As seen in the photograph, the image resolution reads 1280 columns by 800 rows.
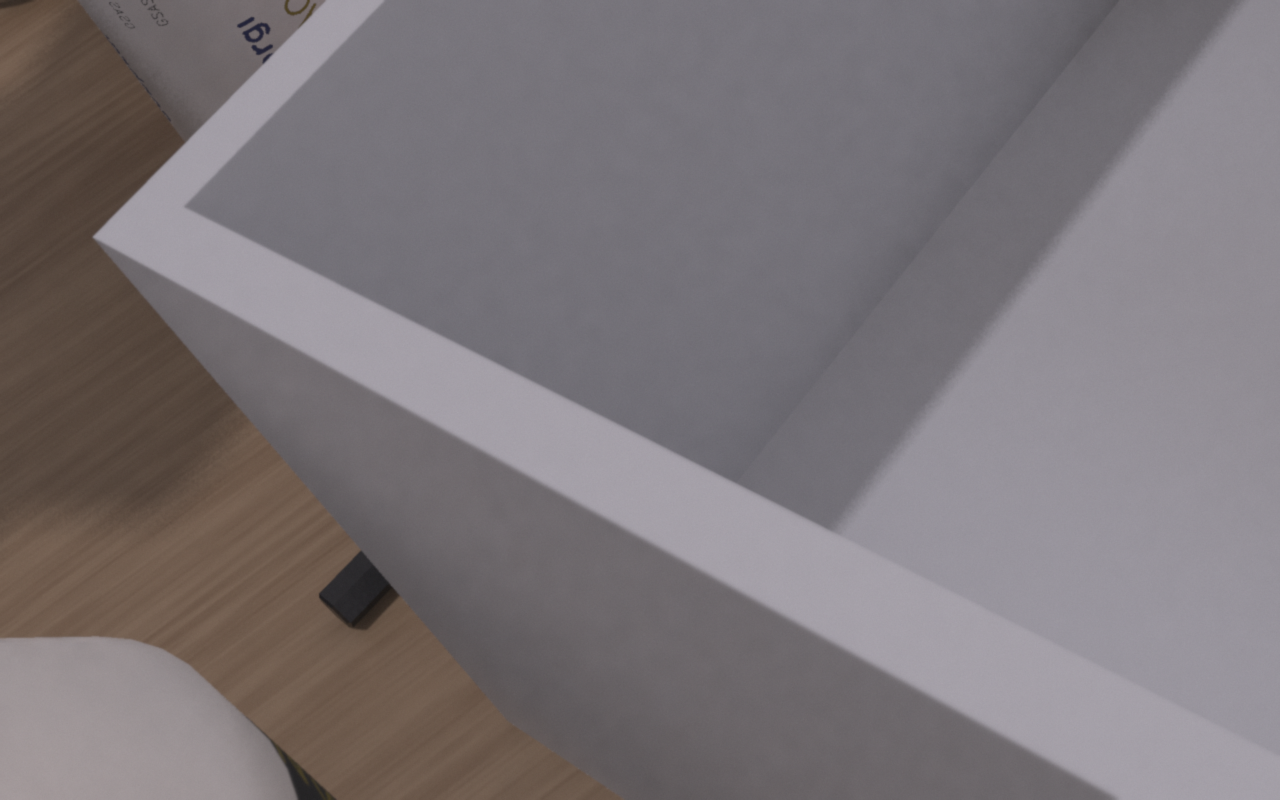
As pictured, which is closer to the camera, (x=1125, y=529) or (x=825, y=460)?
(x=1125, y=529)

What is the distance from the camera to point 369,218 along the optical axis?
226 mm

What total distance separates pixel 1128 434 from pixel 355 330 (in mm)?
146

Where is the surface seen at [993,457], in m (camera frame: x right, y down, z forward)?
(0.056, 0.009, 0.291)

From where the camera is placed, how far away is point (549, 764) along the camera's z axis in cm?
28.9

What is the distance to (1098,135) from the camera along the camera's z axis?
323 millimetres

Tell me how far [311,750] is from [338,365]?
14.2 centimetres

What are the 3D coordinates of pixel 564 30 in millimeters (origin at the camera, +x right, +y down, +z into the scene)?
(-10, -48, 239)

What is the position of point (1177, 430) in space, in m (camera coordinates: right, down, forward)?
(0.082, 0.005, 0.282)

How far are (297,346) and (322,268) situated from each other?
0.040 metres

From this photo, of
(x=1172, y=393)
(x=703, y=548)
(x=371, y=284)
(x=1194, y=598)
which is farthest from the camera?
(x=1172, y=393)

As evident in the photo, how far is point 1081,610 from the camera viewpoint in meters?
0.270

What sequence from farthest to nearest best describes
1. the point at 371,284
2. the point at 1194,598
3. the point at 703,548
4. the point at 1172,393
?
the point at 1172,393, the point at 1194,598, the point at 371,284, the point at 703,548

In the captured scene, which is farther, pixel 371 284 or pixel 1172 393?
pixel 1172 393

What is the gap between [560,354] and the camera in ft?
0.856

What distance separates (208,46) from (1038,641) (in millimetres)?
238

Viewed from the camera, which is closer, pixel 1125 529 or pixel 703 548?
pixel 703 548

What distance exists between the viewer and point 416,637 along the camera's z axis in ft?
1.026

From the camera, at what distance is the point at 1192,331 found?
0.292 metres

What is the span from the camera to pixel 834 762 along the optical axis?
0.571 feet

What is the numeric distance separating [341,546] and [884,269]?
0.108 meters

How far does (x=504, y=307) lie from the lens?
9.81 inches

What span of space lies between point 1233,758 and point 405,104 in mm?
133
